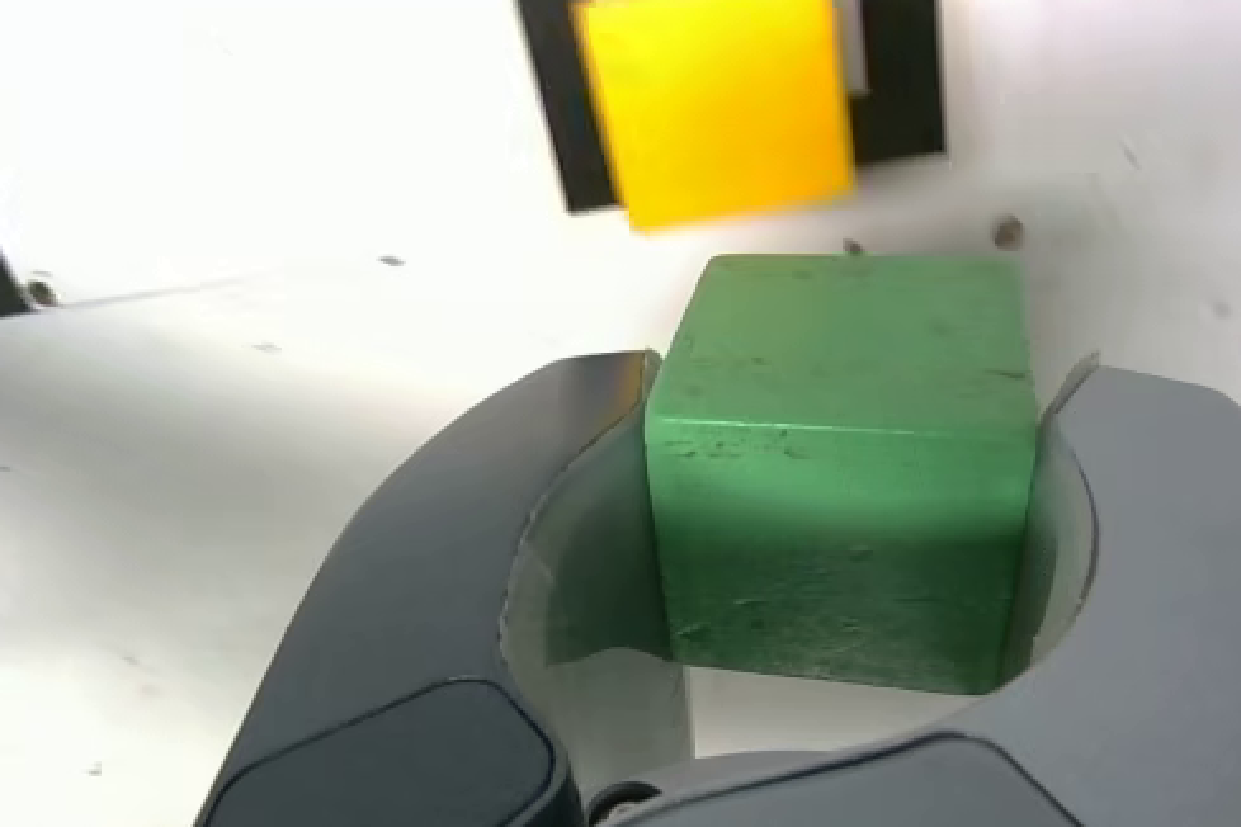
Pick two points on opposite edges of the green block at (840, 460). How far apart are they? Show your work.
True size ≈ 5.3 cm
Endpoints: (836, 681), (844, 255)
Size in the image = √((844 − 836)² + (681 − 255)²) = 426 px
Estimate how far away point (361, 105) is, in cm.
25.3
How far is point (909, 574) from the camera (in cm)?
10.8
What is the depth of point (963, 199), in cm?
24.8
